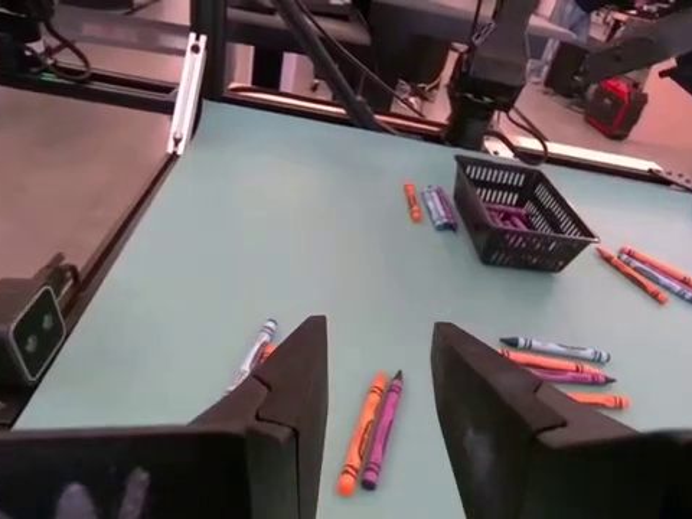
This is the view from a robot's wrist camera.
<question>How far is it, along the gripper's heading, from the fingertips to the teal crayon near (548, 348)?
A) 0.228 metres
B) 0.493 metres</question>
<answer>A)</answer>
<question>Please estimate the fingertips' distance from the purple crayon near (391, 401).
A) 0.416 metres
B) 0.841 metres
C) 0.205 metres
D) 0.101 metres</question>
<answer>C)</answer>
<question>Could you tell me how far to the left or right the teal crayon near (548, 348) is from the fingers?
A) 0.152 metres left
B) 0.152 metres right</question>
<answer>B)</answer>
<question>How big a vertical shift, in the gripper frame, aims the gripper at the teal crayon near (548, 348)?
A) 0.138 metres up
B) 0.138 metres down</question>
<answer>B)</answer>
